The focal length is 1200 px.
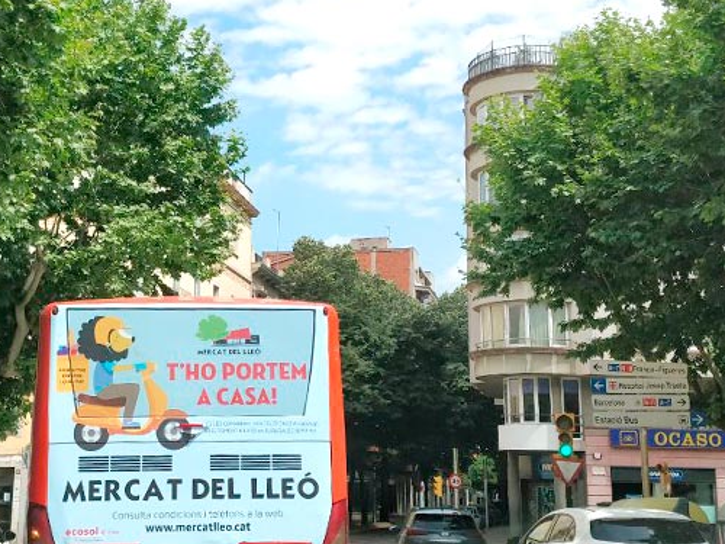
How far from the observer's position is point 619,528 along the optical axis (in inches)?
546

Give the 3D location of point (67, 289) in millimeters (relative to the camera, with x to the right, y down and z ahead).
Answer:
(-5791, 336, 23225)

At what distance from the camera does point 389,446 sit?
56572mm

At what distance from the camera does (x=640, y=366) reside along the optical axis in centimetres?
2366

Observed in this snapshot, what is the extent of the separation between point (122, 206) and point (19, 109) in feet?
31.0

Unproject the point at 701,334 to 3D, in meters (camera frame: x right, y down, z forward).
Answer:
(5.84, 1.10, 21.67)

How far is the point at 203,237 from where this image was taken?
2496 centimetres

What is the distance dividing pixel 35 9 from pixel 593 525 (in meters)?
8.58

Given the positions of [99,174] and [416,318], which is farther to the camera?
[416,318]

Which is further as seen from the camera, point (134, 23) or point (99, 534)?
point (134, 23)

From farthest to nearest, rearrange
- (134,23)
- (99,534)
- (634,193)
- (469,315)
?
(469,315), (134,23), (634,193), (99,534)

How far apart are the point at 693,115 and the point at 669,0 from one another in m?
3.57

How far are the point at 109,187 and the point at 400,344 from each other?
3429cm

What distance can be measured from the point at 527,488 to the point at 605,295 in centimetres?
3160

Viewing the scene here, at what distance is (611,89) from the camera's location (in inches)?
933

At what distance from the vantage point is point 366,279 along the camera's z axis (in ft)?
221

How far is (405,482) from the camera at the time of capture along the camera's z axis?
78.2m

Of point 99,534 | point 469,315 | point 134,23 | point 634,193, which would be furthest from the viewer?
point 469,315

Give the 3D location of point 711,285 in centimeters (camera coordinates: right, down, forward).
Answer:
(575, 23, 2077)

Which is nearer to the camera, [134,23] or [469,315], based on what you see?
[134,23]

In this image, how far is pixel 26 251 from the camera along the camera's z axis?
2316 centimetres

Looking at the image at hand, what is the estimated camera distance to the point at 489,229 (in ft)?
84.8

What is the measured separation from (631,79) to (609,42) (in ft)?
16.7
